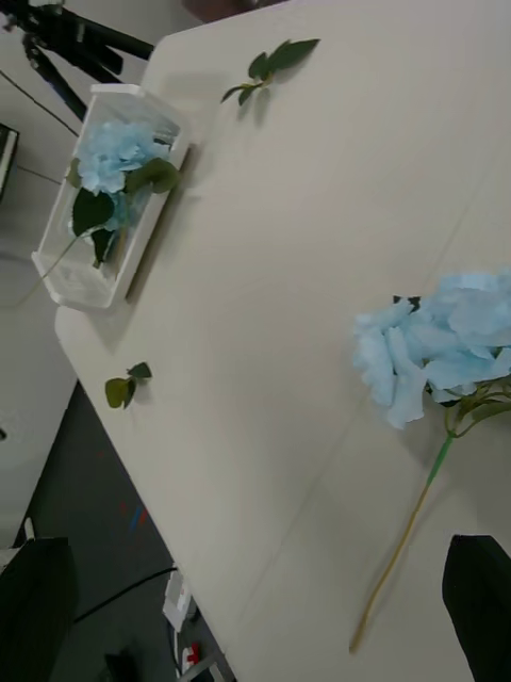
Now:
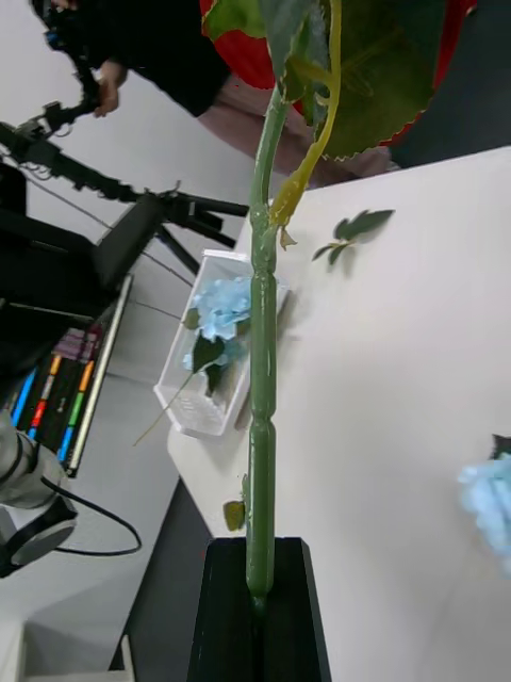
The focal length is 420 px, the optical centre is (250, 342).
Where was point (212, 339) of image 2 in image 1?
[95, 191]
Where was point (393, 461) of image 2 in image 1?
[286, 329]
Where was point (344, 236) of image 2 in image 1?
[260, 74]
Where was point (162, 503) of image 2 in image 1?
[63, 393]
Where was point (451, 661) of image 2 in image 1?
[320, 517]
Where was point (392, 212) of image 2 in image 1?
[317, 42]
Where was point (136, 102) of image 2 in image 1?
out of view
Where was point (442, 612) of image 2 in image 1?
[317, 474]
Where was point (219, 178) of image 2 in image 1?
[128, 20]
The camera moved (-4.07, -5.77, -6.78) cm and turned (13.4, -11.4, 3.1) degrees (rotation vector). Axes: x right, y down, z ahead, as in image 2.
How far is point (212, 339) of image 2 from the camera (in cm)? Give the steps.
In image 1: (95, 191)
Lens distortion: small
Without the rotation = (95, 191) rotated by (-13.4, 11.4, -3.1) degrees = (186, 305)
Parallax in y = 305 - 339 = -34 px
Pixels from centre = 305 - 342 = -37 px
Depth = (focal length · move down - pixels from centre · move ahead) / parallax = (420 · (-5.77) - (-37) · (-6.78)) / (-34) = (-2423.4 - 250.86) / (-34) = -2674.26 / (-34) = 78.7 cm
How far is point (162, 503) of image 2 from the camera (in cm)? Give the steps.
In image 1: (63, 393)
Lens distortion: small
Without the rotation = (63, 393) rotated by (-13.4, 11.4, -3.1) degrees = (154, 499)
Parallax in x = 154 - 162 = -8 px, too small to triangulate
Depth ≈ 287.7 cm
